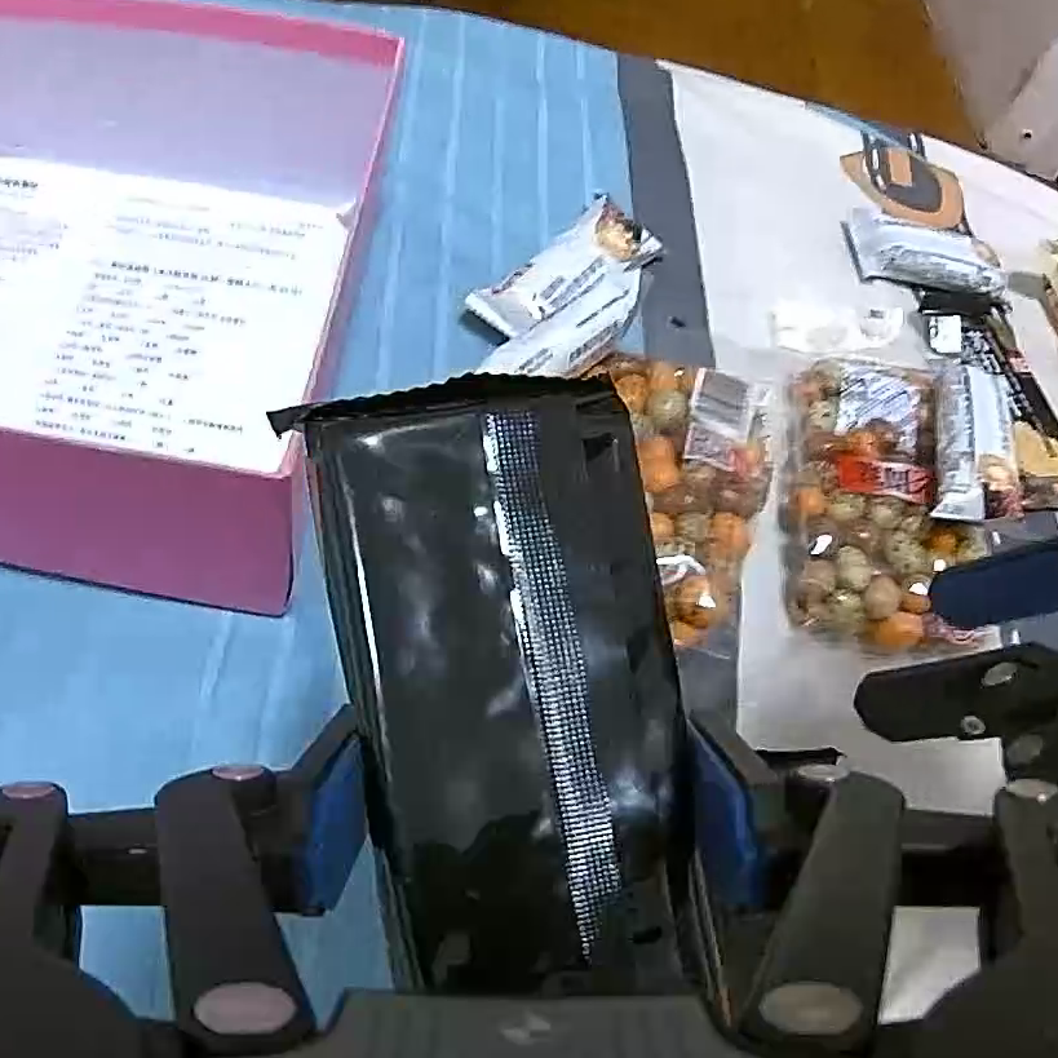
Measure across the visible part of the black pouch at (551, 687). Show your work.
True size ~ 4.6 cm
Edge pixels: (359, 723), (673, 665)
Size in pixels = sqrt((673 - 359)**2 + (723 - 665)**2) = 319 px
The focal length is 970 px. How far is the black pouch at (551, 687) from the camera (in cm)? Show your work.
Depth = focal length * true size / size in pixels = 970 * 4.6 / 319 = 14.0 cm
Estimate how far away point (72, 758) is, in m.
0.300
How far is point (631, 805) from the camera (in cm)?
13.1
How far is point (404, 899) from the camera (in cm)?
12.3
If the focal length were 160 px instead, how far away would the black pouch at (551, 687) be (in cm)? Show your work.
Depth = focal length * true size / size in pixels = 160 * 4.6 / 319 = 2.3 cm
